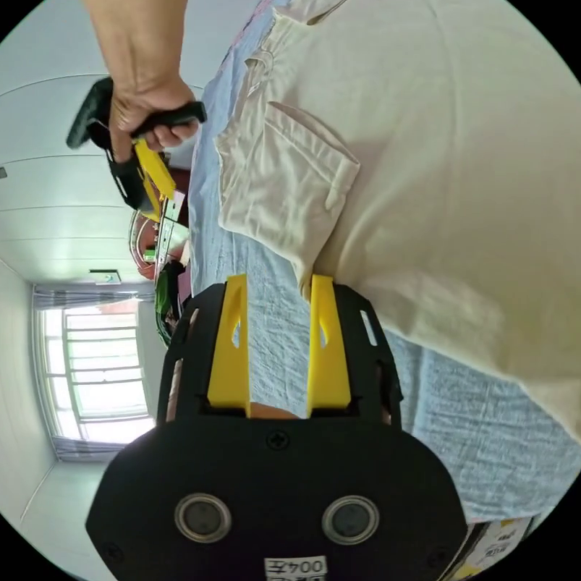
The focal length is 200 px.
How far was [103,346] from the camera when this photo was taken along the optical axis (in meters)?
2.793

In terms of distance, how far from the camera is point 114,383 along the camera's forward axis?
108.65 inches

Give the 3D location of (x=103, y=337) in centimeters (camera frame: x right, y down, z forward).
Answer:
(-356.7, 95.4, 282.3)

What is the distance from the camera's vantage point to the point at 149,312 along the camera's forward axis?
3.327 m

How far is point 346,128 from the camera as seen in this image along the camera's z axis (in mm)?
165

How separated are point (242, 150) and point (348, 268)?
1.108 ft

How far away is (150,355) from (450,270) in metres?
4.276

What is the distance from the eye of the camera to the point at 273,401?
299mm

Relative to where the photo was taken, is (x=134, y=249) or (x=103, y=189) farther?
(x=134, y=249)

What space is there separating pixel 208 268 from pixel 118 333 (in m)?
4.067

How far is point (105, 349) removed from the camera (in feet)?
9.242

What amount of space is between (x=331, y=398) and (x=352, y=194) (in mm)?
166

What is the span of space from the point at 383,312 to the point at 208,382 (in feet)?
0.441

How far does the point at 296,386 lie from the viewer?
10.02 inches

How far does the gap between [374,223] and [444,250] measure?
0.194 ft

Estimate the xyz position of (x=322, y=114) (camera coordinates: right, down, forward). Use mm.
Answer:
(41, -206, 185)

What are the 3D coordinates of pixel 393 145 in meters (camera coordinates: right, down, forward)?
(0.089, -0.120, 0.133)

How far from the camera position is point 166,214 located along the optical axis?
1490 millimetres

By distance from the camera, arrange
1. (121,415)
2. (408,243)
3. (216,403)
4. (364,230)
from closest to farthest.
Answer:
(216,403) < (408,243) < (364,230) < (121,415)

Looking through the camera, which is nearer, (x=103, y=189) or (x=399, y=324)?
(x=399, y=324)

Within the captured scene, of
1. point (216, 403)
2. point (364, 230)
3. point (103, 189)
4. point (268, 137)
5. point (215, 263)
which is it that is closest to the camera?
point (216, 403)

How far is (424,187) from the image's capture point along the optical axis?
12.1cm

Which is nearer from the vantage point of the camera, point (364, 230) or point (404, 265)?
point (404, 265)
